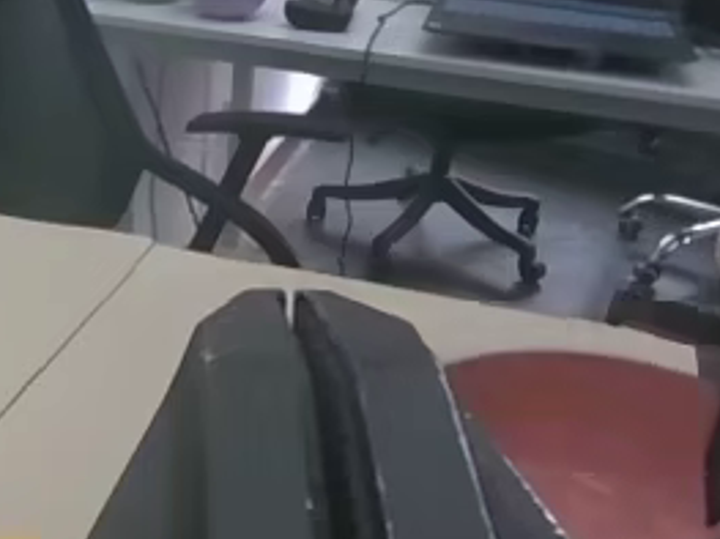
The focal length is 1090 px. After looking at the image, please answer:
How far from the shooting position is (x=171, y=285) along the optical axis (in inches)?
30.53

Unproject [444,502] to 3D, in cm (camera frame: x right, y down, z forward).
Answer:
(0.5, 1.4, 6.7)

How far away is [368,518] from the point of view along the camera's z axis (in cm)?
6.6

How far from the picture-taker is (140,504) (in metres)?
0.072

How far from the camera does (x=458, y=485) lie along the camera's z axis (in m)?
0.069

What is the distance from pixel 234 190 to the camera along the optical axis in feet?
4.447

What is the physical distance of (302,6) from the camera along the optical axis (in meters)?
1.443

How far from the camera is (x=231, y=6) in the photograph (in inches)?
55.83

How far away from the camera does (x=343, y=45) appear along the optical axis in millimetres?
1391

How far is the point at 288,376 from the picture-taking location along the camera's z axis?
77mm
